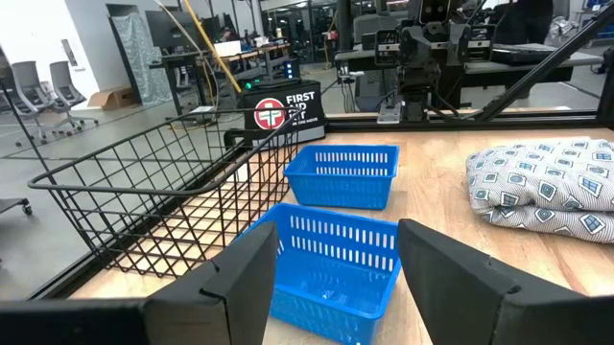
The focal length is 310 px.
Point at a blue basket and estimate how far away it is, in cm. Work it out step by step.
Pixel: (340, 175)
Edge pixels: (287, 176), (392, 177)
Size in pixels = √((392 - 287)² + (177 - 176)²) = 105 px
True size ≈ 13.8 cm
Distance from the camera = focal length × true size / size in pixels = 310 × 13.8 / 105 = 40.7 cm
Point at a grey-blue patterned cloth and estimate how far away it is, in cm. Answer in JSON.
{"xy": [542, 183], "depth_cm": 32.7}
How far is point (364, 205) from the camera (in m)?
0.417
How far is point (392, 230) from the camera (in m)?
0.290
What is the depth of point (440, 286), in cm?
7.8
